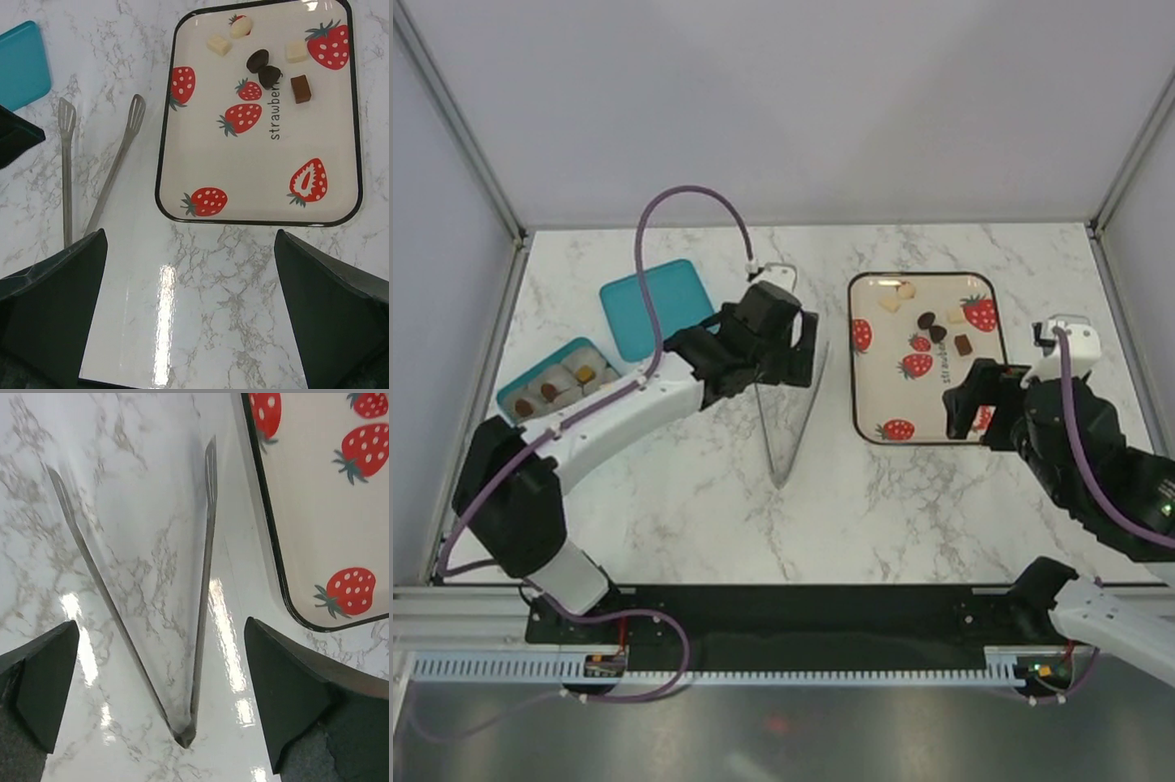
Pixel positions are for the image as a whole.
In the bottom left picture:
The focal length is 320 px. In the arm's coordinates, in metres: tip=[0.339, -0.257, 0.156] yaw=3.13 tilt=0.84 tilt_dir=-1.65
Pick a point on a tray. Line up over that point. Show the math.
Tray: at (287, 595)
Going straight down, the gripper lands at: (149, 602)
Gap right in the picture ~ 0.124 m
Gap up in the picture ~ 0.006 m
Picture right, in the arm's axes = (cos(yaw), sin(yaw)) = (cos(3.13), sin(3.13)) = (-1.000, 0.012)
Picture up, in the arm's axes = (-sin(yaw), cos(yaw)) = (-0.012, -1.000)
Move = gap right * picture right + gap up * picture up = 0.124 * (-1.000, 0.012) + 0.006 * (-0.012, -1.000) = (-0.124, -0.005) m
New position = tip + move = (0.339, -0.257) + (-0.124, -0.005) = (0.215, -0.262) m
Length of the move = sqrt((-0.124)**2 + (-0.005)**2) = 0.124 m
Lined up before moving (within 0.02 m)? 0.124 >= 0.02, so no
